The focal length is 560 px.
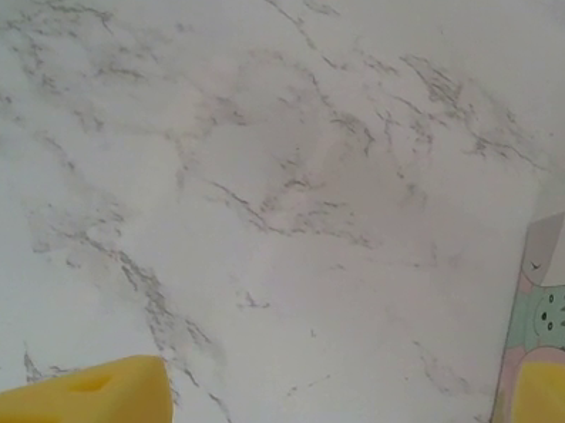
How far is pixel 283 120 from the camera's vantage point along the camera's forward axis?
0.925ft

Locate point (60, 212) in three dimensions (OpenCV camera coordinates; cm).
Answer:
(-9.9, 0.1, 25.9)

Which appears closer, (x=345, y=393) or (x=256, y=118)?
(x=345, y=393)

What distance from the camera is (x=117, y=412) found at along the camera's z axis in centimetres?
7.8

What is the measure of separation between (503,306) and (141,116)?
0.204 meters

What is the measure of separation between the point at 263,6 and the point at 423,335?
18.8 cm

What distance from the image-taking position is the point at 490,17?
311 mm

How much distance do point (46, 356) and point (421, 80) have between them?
0.227m

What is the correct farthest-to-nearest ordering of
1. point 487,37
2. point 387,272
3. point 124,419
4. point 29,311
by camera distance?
point 487,37 > point 387,272 > point 29,311 > point 124,419

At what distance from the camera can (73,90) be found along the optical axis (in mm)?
272

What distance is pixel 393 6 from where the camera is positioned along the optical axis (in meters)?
0.304

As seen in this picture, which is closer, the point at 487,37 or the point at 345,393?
the point at 345,393

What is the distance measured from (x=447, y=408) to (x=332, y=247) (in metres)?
0.096

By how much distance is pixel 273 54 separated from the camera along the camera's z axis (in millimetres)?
289

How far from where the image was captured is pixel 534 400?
8.2 centimetres

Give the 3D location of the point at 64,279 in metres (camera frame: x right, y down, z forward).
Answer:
(-0.095, 0.030, 0.254)

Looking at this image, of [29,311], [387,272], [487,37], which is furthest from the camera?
[487,37]

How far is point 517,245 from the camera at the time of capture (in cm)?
28.4

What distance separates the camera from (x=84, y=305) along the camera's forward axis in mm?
253

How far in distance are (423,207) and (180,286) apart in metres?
0.127

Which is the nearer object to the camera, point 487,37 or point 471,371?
point 471,371

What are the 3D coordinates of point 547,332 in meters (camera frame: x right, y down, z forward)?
(0.119, 0.054, 0.237)

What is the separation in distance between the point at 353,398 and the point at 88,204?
5.96 inches
